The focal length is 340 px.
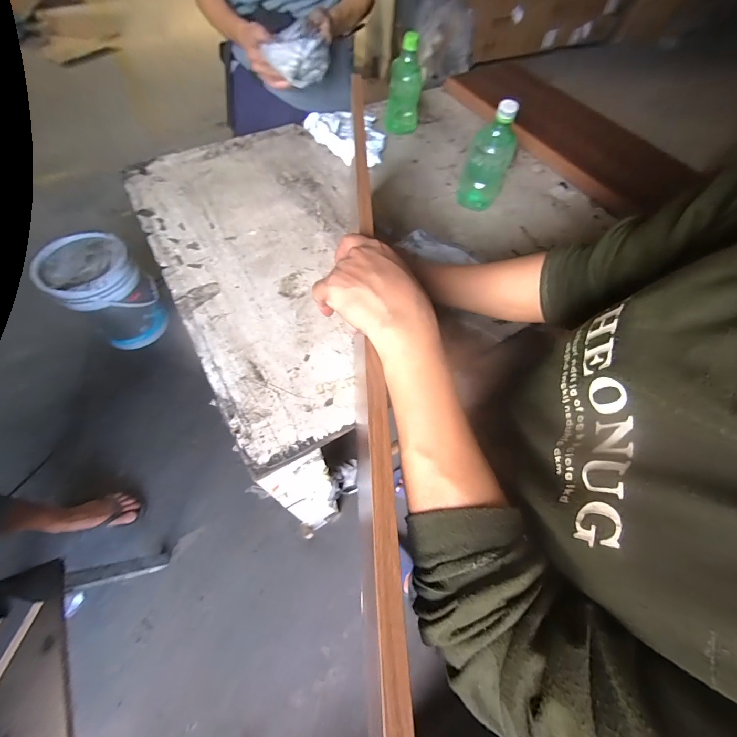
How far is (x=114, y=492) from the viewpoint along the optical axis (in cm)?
120.7

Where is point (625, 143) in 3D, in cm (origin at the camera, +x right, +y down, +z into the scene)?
(65.3, -57.1, 87.5)

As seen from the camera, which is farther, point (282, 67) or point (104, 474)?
point (104, 474)

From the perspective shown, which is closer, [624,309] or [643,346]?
[643,346]

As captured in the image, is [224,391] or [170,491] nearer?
[224,391]

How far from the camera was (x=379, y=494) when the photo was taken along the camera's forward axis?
222 millimetres

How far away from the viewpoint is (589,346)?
229 mm

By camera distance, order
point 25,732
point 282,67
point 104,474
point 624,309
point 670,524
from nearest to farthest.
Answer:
point 670,524 < point 624,309 < point 25,732 < point 282,67 < point 104,474

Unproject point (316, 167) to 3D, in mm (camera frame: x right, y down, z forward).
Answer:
(-121, -471, 809)

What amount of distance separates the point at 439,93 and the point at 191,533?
1.58m

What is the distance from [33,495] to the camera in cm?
116.6

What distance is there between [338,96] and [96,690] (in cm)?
176.9

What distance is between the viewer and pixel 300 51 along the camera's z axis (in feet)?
2.24

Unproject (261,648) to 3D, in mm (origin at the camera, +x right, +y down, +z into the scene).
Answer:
(-321, 838, 1032)

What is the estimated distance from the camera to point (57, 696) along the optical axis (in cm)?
53.6

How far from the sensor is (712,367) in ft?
0.54

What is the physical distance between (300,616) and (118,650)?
1.744 ft

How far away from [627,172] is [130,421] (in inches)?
70.11

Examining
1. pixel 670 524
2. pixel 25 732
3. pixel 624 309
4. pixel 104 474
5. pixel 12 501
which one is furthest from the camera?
pixel 104 474

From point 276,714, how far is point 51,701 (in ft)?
2.15

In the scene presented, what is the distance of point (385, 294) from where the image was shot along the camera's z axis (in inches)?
10.17

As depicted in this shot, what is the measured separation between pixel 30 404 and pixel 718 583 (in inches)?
71.76

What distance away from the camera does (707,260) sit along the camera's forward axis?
186 millimetres
